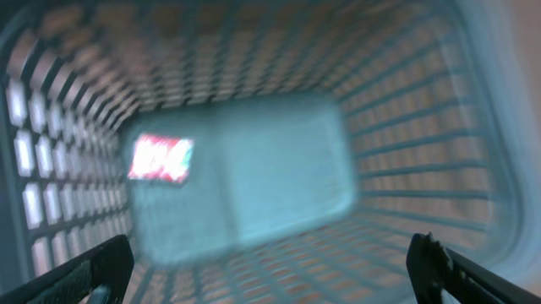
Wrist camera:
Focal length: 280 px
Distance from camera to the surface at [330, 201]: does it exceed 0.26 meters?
Yes.
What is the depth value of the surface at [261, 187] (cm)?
About 42.8 centimeters.
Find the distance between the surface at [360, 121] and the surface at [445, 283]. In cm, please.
About 39.8 centimeters.
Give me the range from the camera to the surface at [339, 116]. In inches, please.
About 19.3 inches.
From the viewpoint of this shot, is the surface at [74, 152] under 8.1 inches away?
No.
